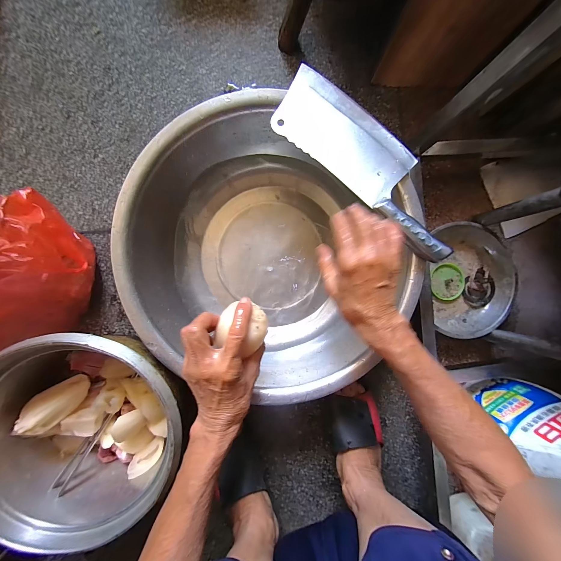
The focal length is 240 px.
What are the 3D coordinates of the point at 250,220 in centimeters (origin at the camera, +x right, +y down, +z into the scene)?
(-5.5, -11.1, 44.4)

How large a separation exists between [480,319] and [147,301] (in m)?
0.599

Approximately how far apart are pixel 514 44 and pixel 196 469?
21.05 inches

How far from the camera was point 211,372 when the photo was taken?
0.254 m

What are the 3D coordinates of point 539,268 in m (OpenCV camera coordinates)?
(0.538, -0.026, 0.500)

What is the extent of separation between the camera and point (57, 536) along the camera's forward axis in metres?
0.290

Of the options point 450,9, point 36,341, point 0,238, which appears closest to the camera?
point 36,341

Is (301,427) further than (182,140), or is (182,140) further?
(301,427)

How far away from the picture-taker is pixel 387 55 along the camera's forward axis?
1.359 ft

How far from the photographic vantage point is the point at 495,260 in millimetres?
473

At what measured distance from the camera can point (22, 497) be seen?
321 millimetres

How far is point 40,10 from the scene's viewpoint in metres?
0.436

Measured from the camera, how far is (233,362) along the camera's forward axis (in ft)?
0.841

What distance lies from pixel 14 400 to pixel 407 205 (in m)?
0.623

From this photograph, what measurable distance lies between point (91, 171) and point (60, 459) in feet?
1.596

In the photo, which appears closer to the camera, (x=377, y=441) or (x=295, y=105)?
(x=295, y=105)

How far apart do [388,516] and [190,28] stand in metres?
0.819

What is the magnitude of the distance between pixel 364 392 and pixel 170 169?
19.27 inches

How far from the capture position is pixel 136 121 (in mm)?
446

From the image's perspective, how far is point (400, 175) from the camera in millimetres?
340

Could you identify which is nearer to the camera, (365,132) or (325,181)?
(365,132)

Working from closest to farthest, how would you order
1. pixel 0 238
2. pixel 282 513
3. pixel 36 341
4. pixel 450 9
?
pixel 36 341 → pixel 0 238 → pixel 450 9 → pixel 282 513

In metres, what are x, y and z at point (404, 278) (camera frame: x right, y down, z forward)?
(0.190, -0.003, 0.367)
